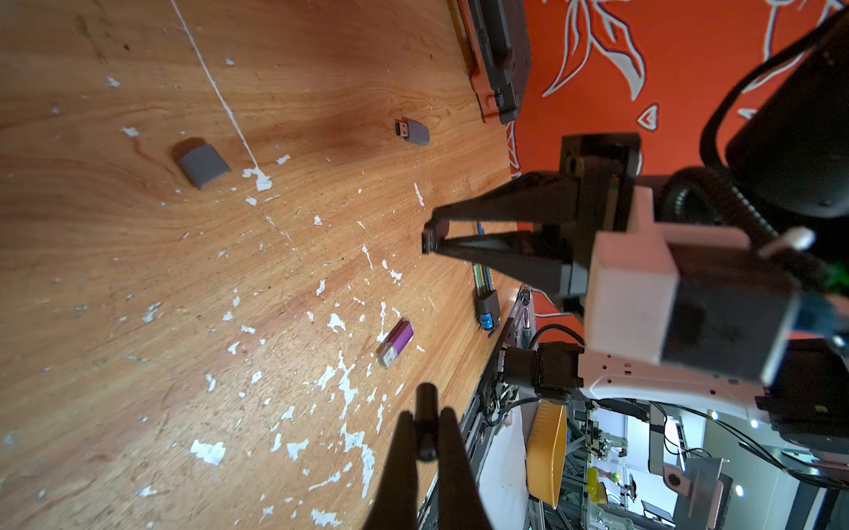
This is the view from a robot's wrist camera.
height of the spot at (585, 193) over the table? Its height is 0.167 metres.
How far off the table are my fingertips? The tips are 0.128 metres up.
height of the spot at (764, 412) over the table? It's 0.330 metres up.
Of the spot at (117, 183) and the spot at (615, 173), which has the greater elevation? The spot at (615, 173) is higher.
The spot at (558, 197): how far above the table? It's 0.154 metres up.
